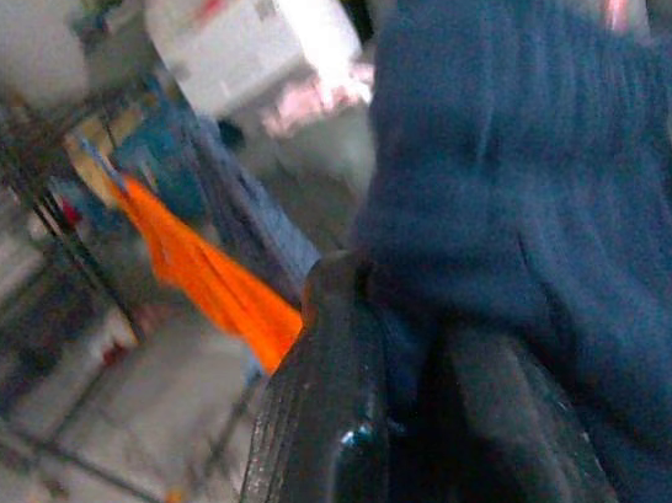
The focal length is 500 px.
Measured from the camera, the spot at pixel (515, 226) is 3 inches away.
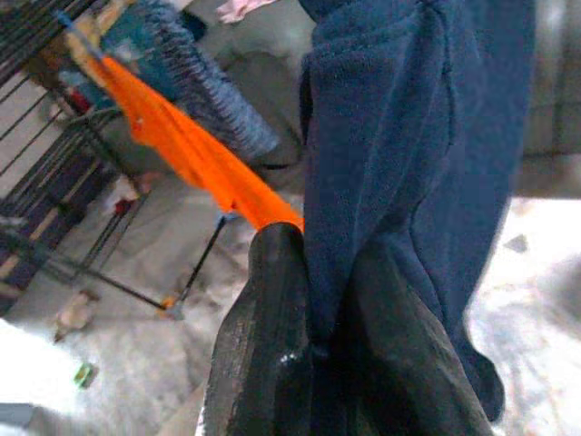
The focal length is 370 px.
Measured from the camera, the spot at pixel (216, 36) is 40 inches away.
